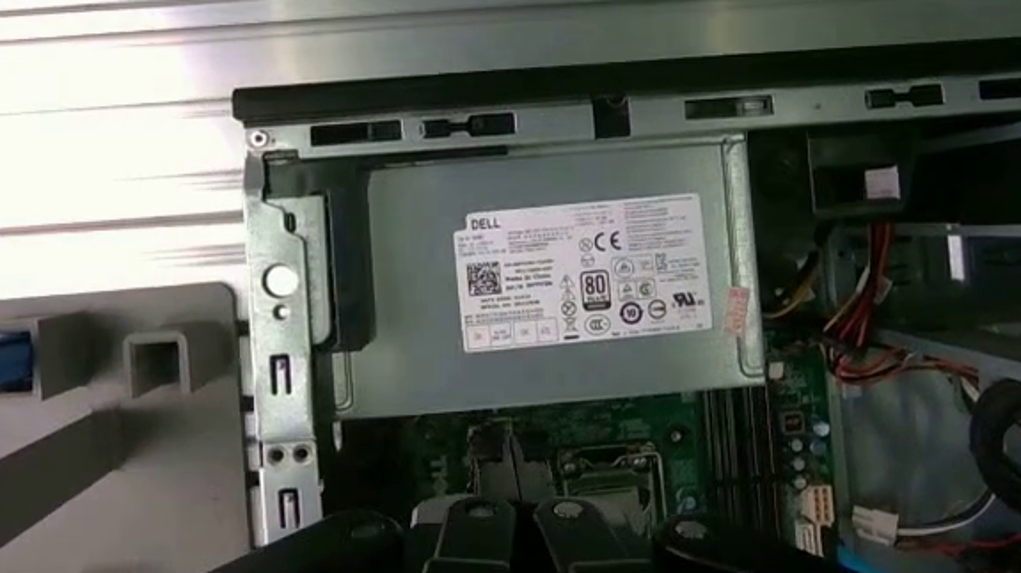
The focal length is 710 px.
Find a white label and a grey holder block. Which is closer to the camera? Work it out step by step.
White label: at (615, 268), depth ≈ 21.6 cm
Grey holder block: at (185, 355), depth ≈ 32.4 cm
Comparison: 21.6 < 32.4
Closer: white label
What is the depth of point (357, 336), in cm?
20.7
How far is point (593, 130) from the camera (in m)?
0.209
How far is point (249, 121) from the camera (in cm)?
20.5
